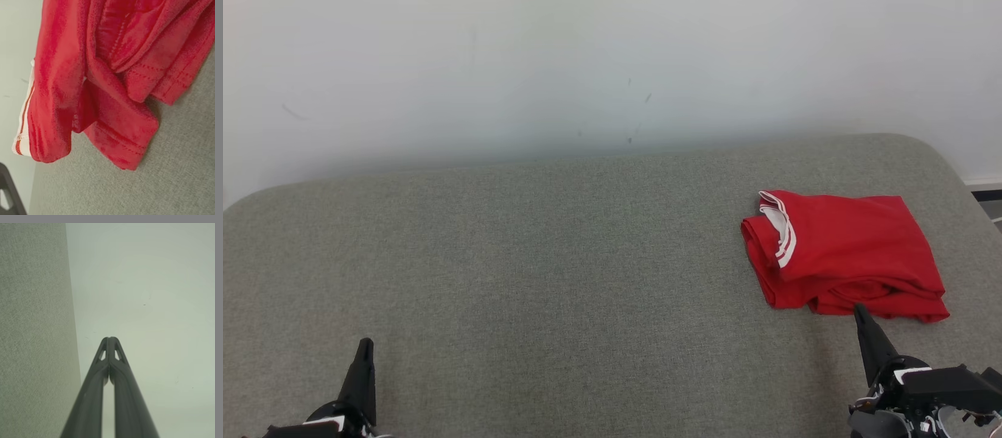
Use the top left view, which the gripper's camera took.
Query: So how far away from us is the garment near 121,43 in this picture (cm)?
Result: Approx. 16.5 cm
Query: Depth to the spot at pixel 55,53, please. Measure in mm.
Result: Approx. 173 mm
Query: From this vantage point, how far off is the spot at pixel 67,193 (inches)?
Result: Approx. 12.1 in
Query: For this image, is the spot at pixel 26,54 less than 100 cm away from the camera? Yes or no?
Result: Yes
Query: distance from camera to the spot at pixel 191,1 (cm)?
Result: Approx. 15.5 cm
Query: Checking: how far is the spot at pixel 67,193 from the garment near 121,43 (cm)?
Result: Approx. 19.1 cm
